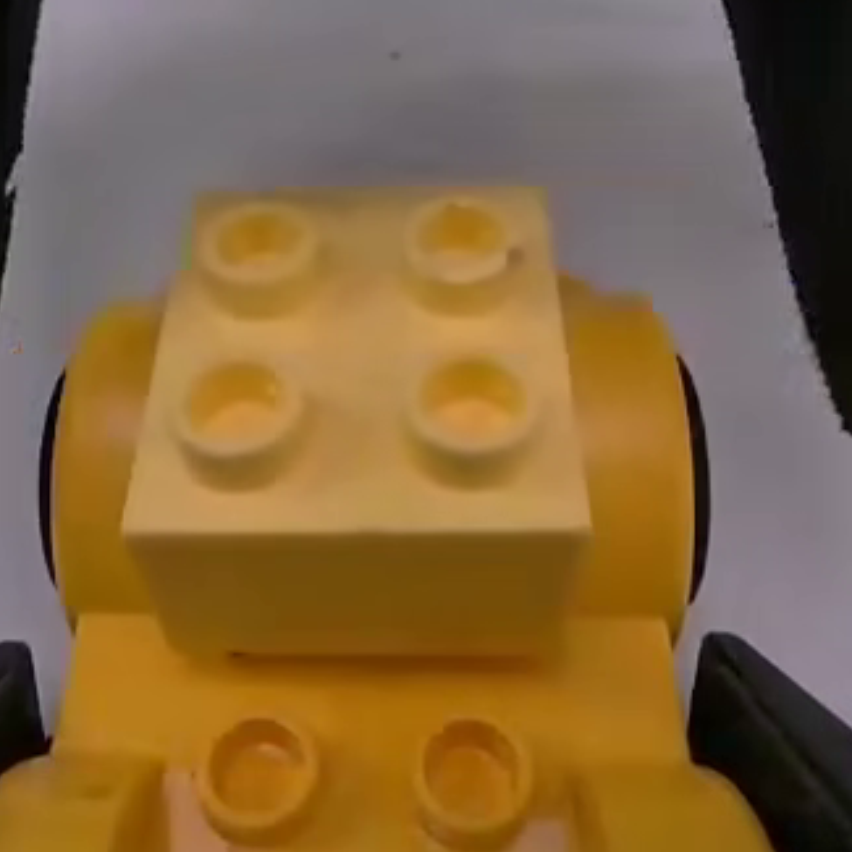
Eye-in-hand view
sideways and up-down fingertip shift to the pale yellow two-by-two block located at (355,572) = 0.001 metres left, 0.027 metres up.
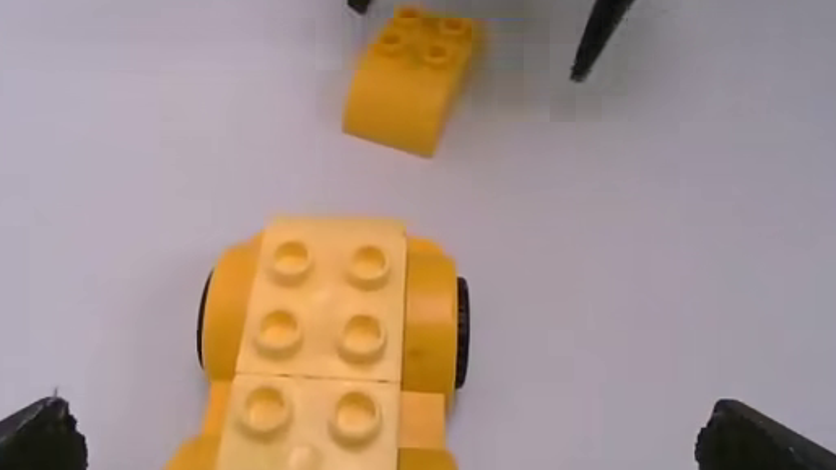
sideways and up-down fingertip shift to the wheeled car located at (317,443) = 0.012 metres left, 0.014 metres down.
